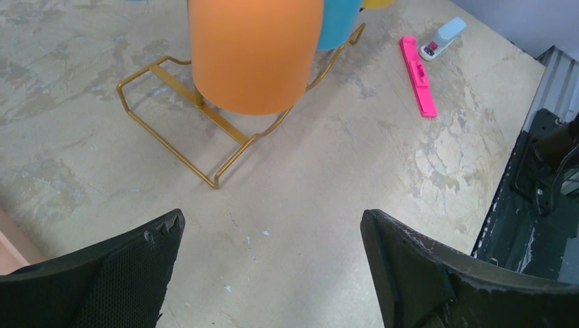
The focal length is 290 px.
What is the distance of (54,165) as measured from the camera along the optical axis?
323mm

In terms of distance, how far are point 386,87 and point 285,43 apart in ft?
1.18

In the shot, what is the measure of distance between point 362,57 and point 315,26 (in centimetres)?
35.8

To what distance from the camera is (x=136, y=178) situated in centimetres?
33.6

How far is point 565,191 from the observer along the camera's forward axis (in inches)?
17.86

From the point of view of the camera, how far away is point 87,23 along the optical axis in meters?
0.40

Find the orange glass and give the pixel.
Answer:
[254,55]

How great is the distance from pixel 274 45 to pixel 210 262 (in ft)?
0.82

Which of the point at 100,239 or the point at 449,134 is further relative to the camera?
the point at 449,134

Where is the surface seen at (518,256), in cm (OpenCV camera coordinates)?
(30.6, 12.2, 39.5)

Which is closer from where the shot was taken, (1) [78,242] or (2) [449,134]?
(1) [78,242]

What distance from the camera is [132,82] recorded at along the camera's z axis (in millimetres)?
382

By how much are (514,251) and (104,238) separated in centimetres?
51.2

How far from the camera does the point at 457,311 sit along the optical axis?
73 millimetres

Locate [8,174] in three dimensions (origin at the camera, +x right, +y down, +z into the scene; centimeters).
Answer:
(-30.4, 0.8, 31.0)

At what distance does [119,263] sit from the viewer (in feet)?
0.30

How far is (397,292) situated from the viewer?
0.11 meters

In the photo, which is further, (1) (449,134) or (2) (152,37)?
(1) (449,134)
